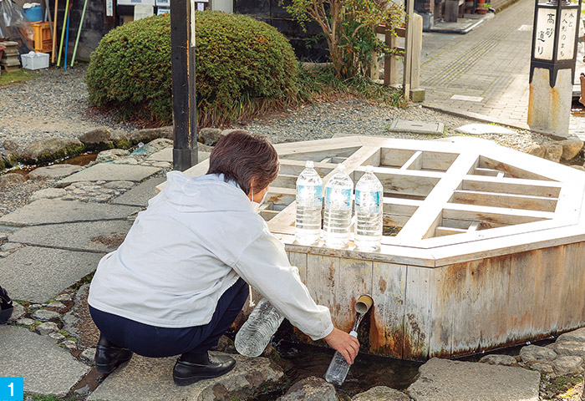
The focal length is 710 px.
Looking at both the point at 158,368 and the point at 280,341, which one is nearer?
the point at 158,368

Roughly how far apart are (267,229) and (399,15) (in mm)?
7364

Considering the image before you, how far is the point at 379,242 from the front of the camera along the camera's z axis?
3510 mm

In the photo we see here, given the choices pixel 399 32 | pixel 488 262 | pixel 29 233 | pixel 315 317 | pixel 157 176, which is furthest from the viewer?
pixel 399 32

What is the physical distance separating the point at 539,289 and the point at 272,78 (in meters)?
5.34

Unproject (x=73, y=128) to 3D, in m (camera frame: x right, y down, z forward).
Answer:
(-2.53, -0.83, 8.20)

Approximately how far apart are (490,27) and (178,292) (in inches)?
779

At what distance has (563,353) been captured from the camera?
353cm

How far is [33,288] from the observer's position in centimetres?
406

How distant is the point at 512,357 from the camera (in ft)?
11.6

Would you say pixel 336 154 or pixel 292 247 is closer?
pixel 292 247

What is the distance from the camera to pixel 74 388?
309cm

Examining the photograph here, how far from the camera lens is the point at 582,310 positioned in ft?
12.8

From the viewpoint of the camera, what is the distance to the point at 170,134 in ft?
25.4

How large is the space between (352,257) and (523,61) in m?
12.4

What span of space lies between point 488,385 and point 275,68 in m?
5.84

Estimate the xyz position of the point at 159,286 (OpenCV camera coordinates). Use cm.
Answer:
(-52, 34, 277)

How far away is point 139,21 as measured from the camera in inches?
346

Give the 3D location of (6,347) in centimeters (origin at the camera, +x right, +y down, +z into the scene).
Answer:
(-136, 70, 338)

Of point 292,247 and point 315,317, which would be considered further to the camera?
point 292,247

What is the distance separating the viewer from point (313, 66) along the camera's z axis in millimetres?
10156

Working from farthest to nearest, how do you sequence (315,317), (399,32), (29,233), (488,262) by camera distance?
(399,32)
(29,233)
(488,262)
(315,317)

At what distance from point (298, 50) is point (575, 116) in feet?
13.3
